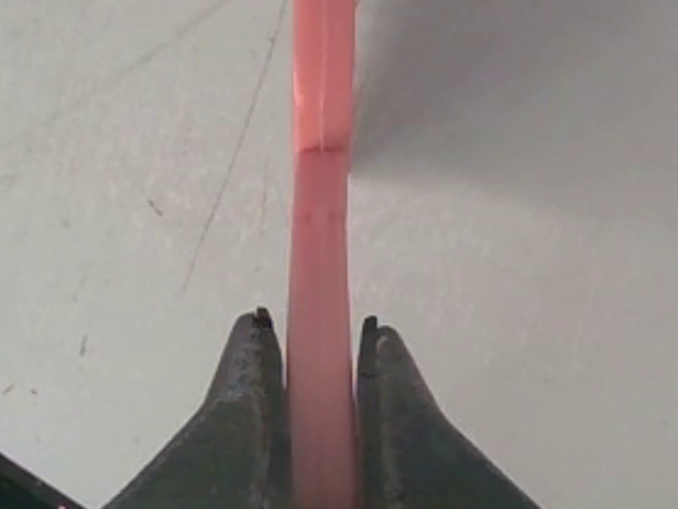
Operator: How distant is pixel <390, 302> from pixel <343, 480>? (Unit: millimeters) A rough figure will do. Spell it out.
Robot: Two hundred twelve millimetres.
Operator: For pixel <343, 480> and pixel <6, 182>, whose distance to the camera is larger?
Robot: Pixel <6, 182>.
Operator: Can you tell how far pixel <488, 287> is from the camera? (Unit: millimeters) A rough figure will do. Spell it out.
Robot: Two hundred ninety-four millimetres.
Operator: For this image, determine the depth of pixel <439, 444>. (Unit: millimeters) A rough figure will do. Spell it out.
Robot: One hundred two millimetres.
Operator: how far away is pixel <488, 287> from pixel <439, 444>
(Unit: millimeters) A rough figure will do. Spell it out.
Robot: One hundred ninety-four millimetres.
